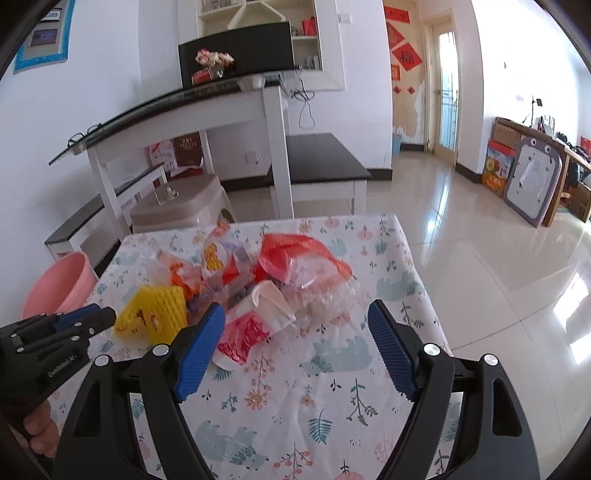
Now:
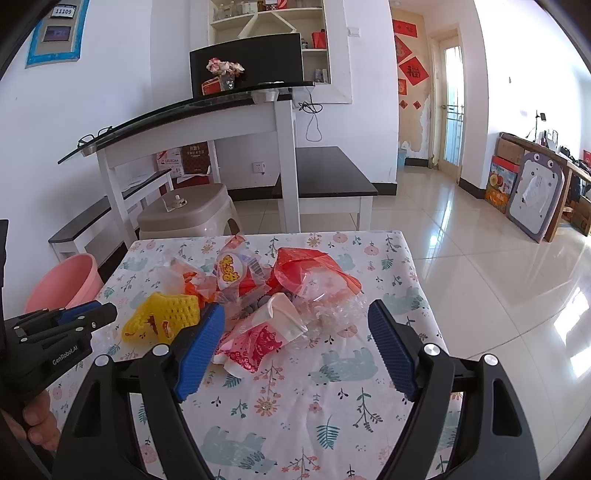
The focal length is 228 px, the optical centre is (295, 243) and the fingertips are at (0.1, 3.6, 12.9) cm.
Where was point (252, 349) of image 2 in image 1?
[240, 340]
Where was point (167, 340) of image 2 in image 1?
[158, 335]
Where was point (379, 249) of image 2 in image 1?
[372, 233]
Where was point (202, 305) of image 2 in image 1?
[190, 298]
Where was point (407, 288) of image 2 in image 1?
[402, 273]
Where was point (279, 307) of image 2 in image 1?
[266, 295]
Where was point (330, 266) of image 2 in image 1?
[320, 251]
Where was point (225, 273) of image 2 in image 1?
[209, 262]
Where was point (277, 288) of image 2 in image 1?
[264, 275]
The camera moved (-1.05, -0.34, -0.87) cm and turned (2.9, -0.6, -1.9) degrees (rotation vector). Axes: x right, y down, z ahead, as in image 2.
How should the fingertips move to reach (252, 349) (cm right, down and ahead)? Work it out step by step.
Same point in image 1: (240, 340)
Lens distortion: too large to triangulate
Depth by eye ≈ 18.9 cm
Right of the camera ≈ -3.9 cm
Down from the camera ≈ 9.7 cm
Offset = (right, down, depth) - fingertips = (-3.9, 9.7, 18.9) - (0.1, 3.6, 12.9) = (-4.0, 6.1, 6.0) cm
If I closed now, would that point be between the fingertips? no
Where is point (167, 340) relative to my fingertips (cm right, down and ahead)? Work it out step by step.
Same point in image 1: (158, 335)
Lens distortion: too large to triangulate
Depth by eye ≈ 18.3 cm
Right of the camera ≈ -12.6 cm
Down from the camera ≈ 9.5 cm
Offset = (right, down, depth) - fingertips = (-12.6, 9.5, 18.3) - (0.1, 3.6, 12.9) = (-12.7, 5.9, 5.4) cm
If I closed now, would that point be between the fingertips? no
